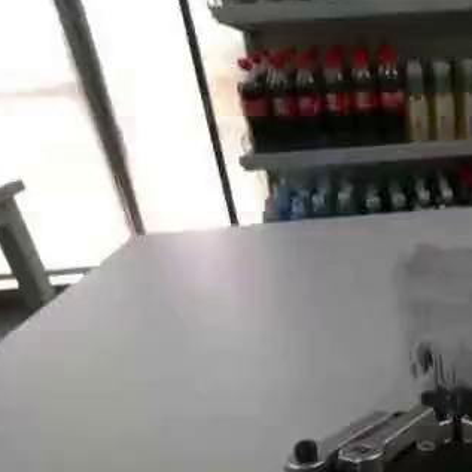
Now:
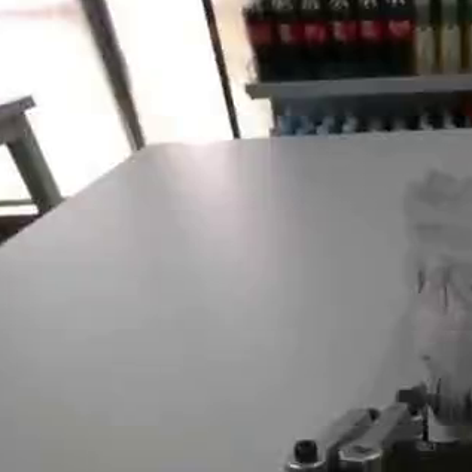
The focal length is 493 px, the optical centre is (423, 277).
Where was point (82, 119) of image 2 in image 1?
[77, 192]
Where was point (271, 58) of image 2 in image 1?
[266, 131]
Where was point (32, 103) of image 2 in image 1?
[21, 187]
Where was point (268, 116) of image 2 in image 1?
[263, 186]
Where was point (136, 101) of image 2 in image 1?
[131, 173]
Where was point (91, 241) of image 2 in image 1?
[62, 365]
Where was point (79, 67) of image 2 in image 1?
[76, 142]
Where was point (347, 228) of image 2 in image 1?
[349, 339]
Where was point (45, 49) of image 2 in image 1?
[43, 127]
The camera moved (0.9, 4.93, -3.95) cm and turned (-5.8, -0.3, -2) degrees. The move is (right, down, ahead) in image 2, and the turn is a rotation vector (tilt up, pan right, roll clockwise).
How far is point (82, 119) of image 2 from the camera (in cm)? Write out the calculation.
In image 1: (77, 192)
Lens distortion: small
Corrected for the turn = (77, 192) rotated by (5.8, 0.3, 2) degrees = (77, 128)
Shift in y = 128 - 119 = 9 px, too small to triangulate
Estimated depth ≈ 201.3 cm
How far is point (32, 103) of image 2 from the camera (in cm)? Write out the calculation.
In image 1: (21, 187)
Lens distortion: too large to triangulate
Estimated depth ≈ 99.4 cm
